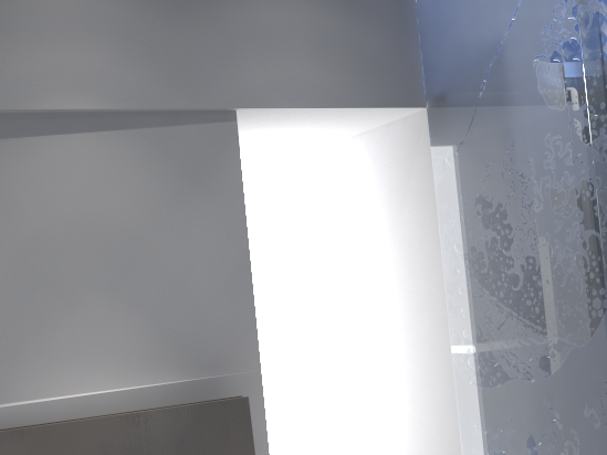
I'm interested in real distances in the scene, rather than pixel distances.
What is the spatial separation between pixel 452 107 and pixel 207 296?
4.51 ft

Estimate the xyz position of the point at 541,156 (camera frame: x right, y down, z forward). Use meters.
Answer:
(0.92, -0.27, 3.88)

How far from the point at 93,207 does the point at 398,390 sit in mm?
1937

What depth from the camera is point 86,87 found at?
12.5 ft

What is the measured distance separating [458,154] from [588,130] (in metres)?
0.79

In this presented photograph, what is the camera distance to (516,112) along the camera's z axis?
3998mm

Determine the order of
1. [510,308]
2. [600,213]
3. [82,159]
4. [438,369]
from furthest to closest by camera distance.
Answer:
[438,369], [510,308], [82,159], [600,213]

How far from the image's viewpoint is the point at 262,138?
495cm

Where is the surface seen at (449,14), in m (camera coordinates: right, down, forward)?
(0.63, -0.92, 4.36)

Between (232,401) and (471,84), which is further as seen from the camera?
(471,84)

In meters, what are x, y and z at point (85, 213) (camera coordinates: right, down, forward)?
(-0.85, -0.05, 3.81)

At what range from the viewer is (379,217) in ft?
16.4

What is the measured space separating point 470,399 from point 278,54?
5.68 feet

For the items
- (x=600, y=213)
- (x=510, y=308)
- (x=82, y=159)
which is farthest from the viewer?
(x=510, y=308)

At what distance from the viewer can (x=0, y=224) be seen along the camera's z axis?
3657mm

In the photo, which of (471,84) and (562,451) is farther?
(471,84)

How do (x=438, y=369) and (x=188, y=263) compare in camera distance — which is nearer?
(x=188, y=263)

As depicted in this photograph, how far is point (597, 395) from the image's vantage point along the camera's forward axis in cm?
367

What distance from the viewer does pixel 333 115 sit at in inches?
178

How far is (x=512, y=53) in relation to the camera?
400 centimetres

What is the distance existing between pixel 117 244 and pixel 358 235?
1695 mm

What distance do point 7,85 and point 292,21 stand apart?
4.21 ft

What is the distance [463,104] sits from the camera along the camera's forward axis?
14.1 ft
